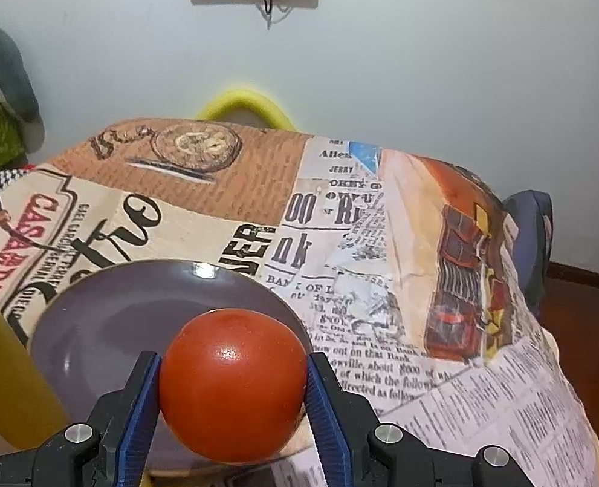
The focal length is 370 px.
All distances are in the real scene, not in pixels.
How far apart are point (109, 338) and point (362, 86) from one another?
3.757 ft

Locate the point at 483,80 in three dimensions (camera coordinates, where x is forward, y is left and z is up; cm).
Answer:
(108.5, -65.1, 55.5)

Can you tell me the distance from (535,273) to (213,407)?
4.363ft

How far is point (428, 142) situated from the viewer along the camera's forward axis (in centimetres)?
123.6

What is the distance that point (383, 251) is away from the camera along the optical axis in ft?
1.191

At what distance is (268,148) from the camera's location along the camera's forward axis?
0.527 metres

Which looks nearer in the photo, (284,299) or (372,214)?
(284,299)

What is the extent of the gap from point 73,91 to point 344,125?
1035 millimetres

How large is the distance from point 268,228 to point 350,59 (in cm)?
93.8

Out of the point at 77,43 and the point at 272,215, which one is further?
the point at 77,43

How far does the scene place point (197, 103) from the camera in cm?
121.9

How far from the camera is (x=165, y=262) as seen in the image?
0.989 ft

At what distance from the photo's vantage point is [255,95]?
3.862 ft

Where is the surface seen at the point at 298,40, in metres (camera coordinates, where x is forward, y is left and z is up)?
(1.085, -0.022, 0.651)

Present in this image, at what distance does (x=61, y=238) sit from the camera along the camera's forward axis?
0.337m

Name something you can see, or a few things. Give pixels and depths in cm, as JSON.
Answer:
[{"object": "plate", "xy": [96, 331], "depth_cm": 23.5}, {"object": "tomato", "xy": [233, 386], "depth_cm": 9.5}]

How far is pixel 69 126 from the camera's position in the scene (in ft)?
4.142

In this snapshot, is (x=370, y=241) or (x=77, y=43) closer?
(x=370, y=241)
